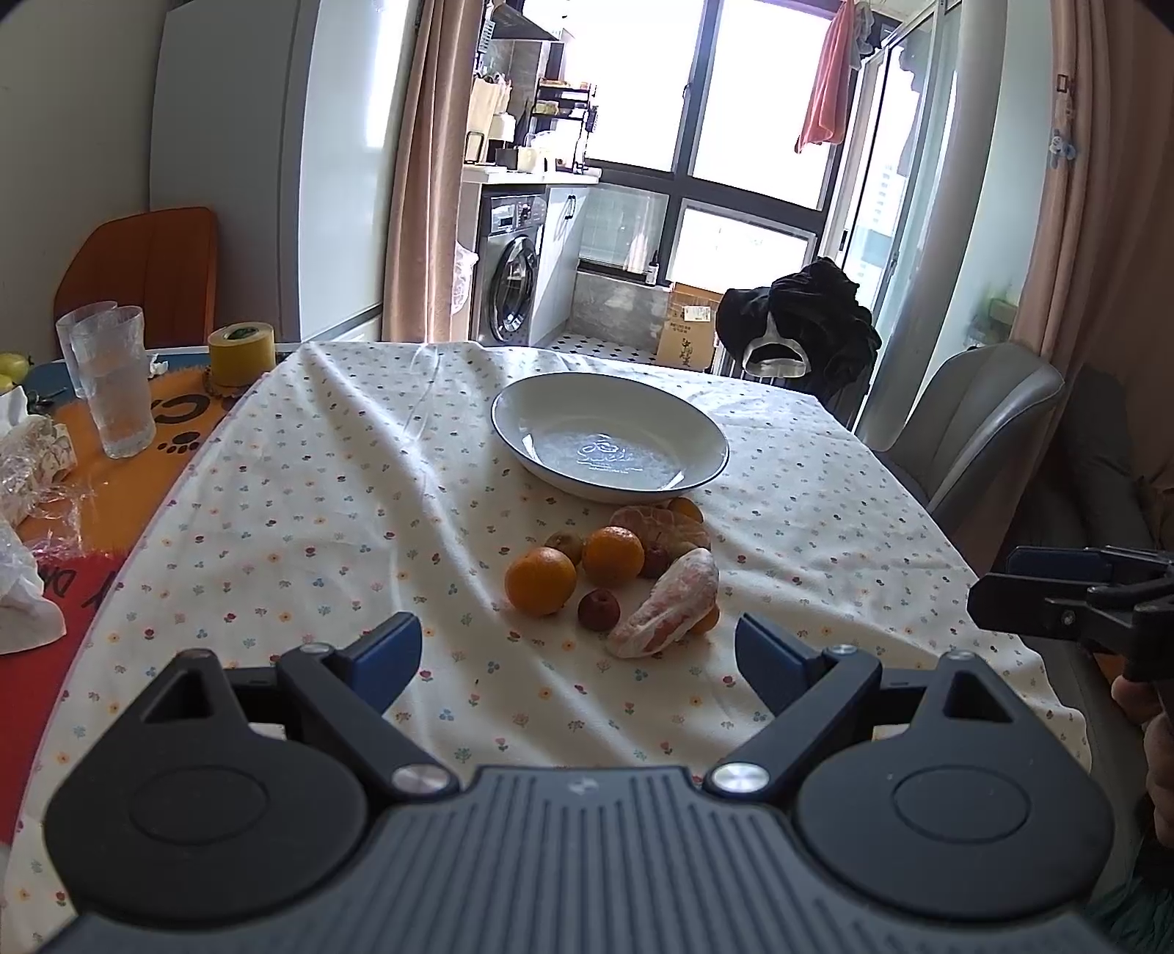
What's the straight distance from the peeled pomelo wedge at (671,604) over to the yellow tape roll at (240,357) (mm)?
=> 505 mm
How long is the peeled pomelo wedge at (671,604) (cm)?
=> 8 cm
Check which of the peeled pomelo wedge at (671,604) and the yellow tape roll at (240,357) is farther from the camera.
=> the yellow tape roll
